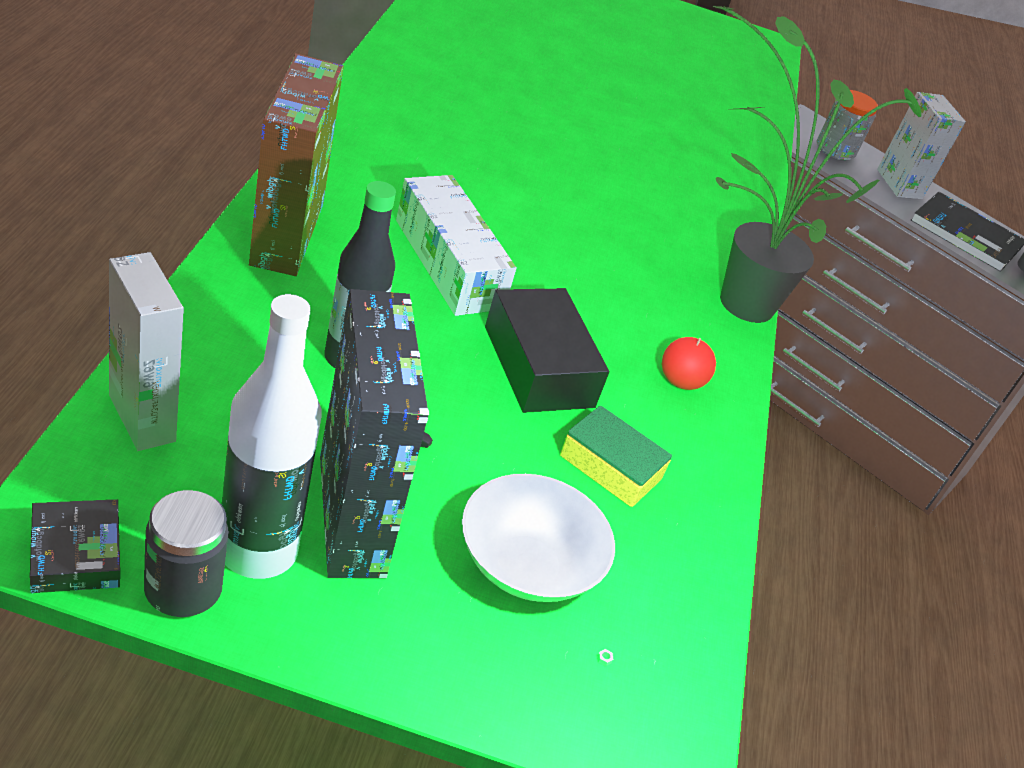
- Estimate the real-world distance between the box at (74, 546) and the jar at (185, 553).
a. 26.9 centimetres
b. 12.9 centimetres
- b.
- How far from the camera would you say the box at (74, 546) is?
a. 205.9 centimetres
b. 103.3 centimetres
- b.
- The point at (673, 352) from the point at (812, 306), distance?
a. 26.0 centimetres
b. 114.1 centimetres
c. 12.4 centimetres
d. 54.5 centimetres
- b.
